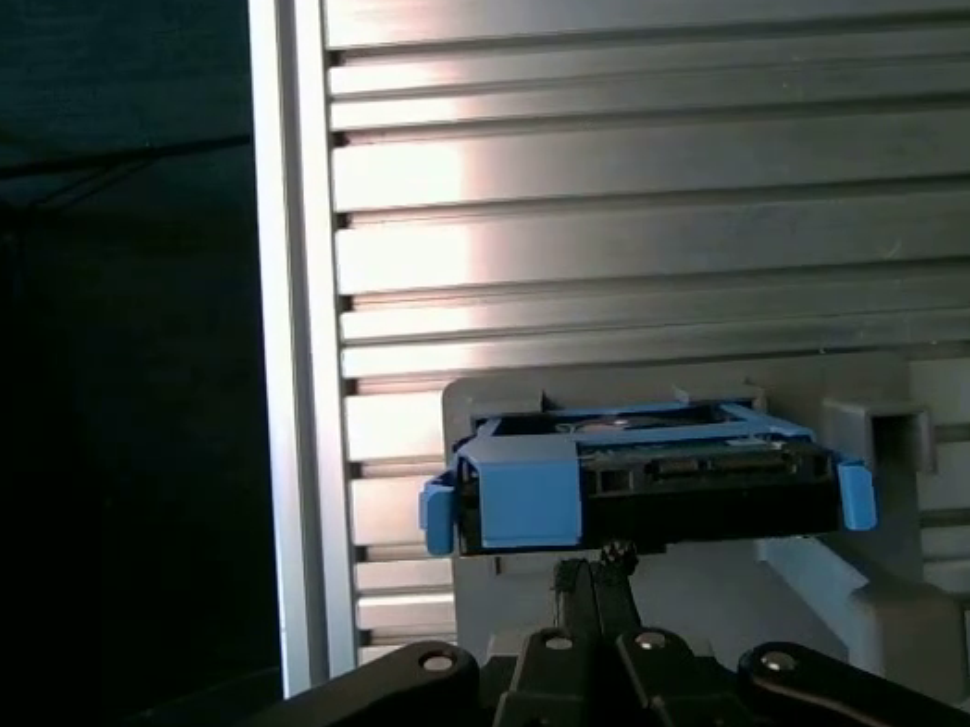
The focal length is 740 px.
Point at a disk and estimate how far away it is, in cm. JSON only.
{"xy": [695, 489], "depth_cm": 19.2}
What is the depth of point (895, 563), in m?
0.336
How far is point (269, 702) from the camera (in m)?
1.144
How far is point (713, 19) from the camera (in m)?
0.348
